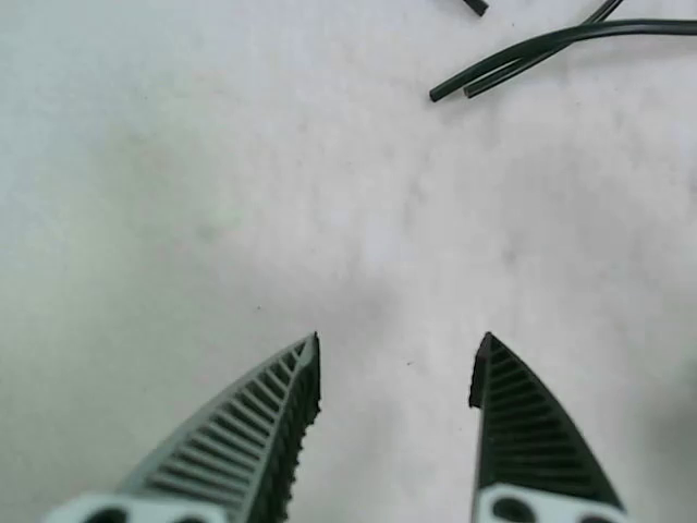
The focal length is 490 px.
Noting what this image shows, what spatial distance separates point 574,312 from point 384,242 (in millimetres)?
64

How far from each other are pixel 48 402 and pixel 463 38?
201 millimetres

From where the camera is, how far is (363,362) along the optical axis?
0.539 ft

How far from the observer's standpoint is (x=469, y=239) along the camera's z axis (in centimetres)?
16.3

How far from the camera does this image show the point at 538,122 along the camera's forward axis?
0.164 meters

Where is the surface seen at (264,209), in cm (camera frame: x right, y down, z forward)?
(-3.1, -1.9, 17.7)

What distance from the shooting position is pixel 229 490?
3.16 inches

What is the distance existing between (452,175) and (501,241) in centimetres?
2.7

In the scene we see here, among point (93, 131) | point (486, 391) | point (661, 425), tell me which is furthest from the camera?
point (93, 131)

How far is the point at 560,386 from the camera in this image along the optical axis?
0.500 feet

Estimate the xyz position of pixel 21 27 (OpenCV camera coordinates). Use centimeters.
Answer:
(-14.0, -10.0, 20.9)

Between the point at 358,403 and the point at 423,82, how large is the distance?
0.113 m

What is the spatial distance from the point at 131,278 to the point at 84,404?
4.9 centimetres

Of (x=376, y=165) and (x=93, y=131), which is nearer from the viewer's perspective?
(x=376, y=165)

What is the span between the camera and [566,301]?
0.155 metres

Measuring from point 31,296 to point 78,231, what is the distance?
32mm

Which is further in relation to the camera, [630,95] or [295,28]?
[295,28]

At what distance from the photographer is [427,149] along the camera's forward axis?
0.169 metres

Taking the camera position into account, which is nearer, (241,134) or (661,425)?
(661,425)

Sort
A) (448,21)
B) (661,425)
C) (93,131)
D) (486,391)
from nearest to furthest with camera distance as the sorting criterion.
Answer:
(486,391)
(661,425)
(448,21)
(93,131)

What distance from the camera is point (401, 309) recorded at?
164 millimetres

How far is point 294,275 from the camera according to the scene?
0.172 meters

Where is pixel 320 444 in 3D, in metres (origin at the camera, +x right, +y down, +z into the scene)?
(-0.010, 0.061, 0.164)
